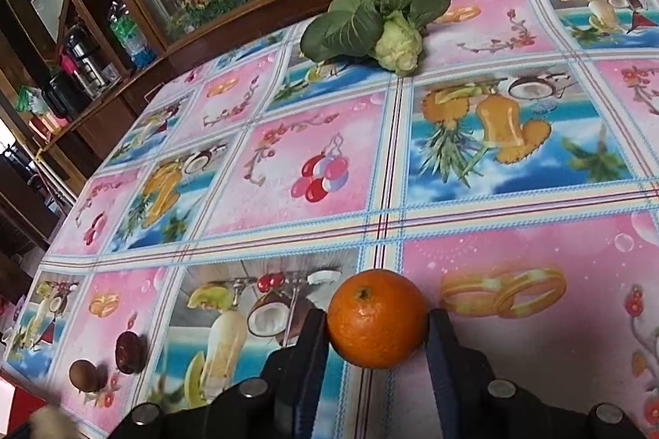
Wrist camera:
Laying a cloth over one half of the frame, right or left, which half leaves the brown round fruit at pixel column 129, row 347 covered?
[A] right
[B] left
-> B
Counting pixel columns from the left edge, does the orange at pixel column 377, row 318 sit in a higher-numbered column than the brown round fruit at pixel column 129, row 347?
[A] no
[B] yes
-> B
